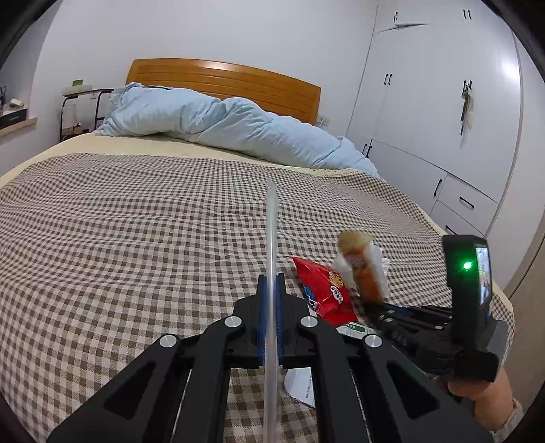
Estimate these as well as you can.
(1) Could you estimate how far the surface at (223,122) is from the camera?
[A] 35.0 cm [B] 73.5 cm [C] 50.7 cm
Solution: [B] 73.5 cm
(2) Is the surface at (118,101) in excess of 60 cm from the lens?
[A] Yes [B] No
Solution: [A] Yes
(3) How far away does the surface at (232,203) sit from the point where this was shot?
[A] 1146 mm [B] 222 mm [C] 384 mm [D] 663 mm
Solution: [C] 384 mm
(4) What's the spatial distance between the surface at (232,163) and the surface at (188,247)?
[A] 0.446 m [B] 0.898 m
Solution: [A] 0.446 m
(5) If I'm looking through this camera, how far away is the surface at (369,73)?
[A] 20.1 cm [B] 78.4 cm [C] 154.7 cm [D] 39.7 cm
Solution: [C] 154.7 cm
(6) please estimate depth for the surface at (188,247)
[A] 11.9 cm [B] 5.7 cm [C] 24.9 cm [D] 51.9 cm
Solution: [C] 24.9 cm
